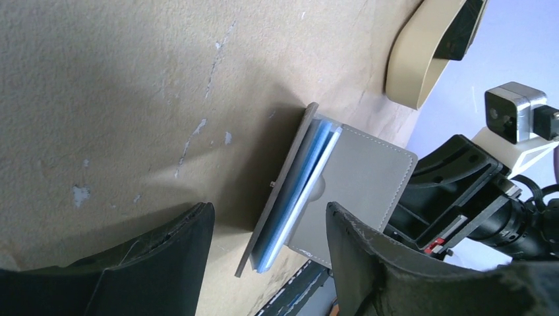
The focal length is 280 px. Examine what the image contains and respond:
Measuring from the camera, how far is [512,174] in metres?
0.236

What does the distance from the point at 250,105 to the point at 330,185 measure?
7.5 centimetres

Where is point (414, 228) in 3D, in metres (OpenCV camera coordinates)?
(0.123, 0.064, 0.266)

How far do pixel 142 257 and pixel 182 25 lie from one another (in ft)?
0.266

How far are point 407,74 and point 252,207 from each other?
219 mm

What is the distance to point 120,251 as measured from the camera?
0.266ft

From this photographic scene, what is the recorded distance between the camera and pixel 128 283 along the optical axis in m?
0.065

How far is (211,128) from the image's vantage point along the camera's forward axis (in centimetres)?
13.8

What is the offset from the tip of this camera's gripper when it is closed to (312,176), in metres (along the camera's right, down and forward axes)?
(0.023, -0.016, 0.004)

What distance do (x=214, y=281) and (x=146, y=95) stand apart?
0.149 meters

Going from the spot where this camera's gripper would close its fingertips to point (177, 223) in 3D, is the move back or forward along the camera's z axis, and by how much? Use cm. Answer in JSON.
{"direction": "back", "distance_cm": 4.1}

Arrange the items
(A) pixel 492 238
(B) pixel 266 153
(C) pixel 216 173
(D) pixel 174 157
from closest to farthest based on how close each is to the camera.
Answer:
(D) pixel 174 157 < (C) pixel 216 173 < (B) pixel 266 153 < (A) pixel 492 238

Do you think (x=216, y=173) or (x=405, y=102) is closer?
(x=216, y=173)

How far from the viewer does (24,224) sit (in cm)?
8.9

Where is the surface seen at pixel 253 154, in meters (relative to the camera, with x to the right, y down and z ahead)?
(-0.019, -0.004, 0.176)

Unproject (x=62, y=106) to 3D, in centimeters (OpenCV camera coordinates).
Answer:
(-6.6, -1.6, 8.4)

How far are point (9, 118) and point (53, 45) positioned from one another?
0.075 ft

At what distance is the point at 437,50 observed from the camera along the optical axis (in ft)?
1.221

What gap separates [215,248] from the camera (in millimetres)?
186

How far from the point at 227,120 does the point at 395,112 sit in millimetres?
370

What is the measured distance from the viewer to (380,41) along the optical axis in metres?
0.271

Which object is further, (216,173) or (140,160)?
(216,173)

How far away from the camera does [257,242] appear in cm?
16.3

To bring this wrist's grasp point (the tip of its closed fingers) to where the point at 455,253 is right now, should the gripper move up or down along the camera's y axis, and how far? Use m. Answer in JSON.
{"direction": "down", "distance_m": 0.211}

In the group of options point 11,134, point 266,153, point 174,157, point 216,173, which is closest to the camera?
point 11,134

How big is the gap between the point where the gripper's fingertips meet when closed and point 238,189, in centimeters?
3.7
